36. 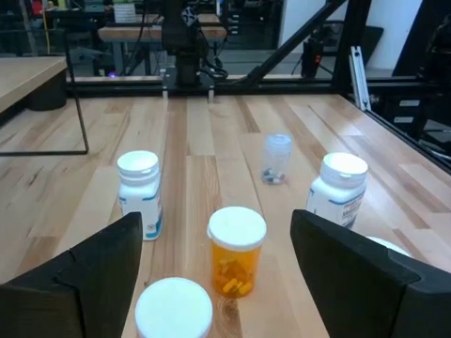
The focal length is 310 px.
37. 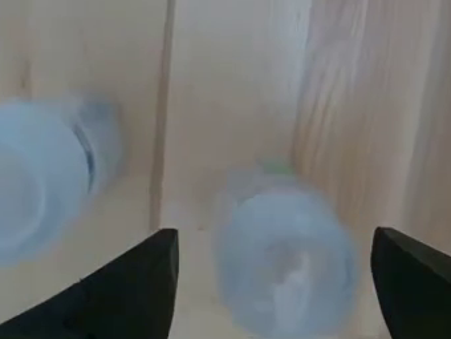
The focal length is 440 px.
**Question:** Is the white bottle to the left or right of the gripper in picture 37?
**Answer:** left

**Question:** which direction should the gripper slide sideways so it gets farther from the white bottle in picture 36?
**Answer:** left

